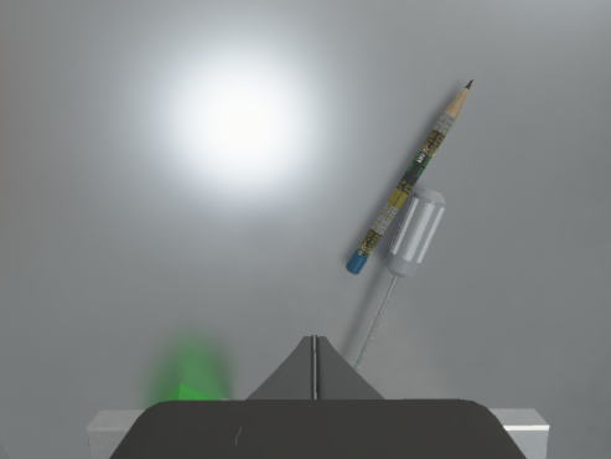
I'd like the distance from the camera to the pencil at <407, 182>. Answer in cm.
The pencil at <407, 182> sits about 16.6cm away.
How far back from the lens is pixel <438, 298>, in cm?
20.1cm or so.
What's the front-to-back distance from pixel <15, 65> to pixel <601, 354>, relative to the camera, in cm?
Looks like 12.5cm.
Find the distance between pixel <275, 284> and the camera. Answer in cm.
I'd estimate 17.6cm.
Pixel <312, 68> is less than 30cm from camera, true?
yes
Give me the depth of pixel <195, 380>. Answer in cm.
Close to 18.4cm.
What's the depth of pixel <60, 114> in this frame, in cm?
Its depth is about 13.3cm.
